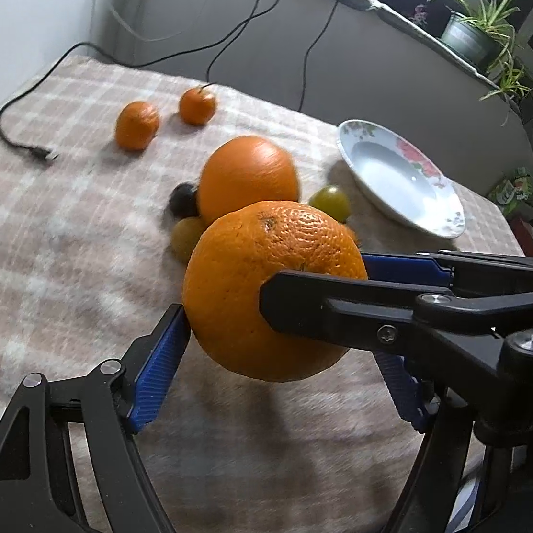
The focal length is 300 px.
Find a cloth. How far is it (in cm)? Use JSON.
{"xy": [29, 266], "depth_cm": 12.6}
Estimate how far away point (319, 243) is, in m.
0.103
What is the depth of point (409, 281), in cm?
12.9
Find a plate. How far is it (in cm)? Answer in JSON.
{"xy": [394, 173], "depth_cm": 34.7}
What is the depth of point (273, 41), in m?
0.504
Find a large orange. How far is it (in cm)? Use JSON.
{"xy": [248, 171], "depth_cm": 16.0}
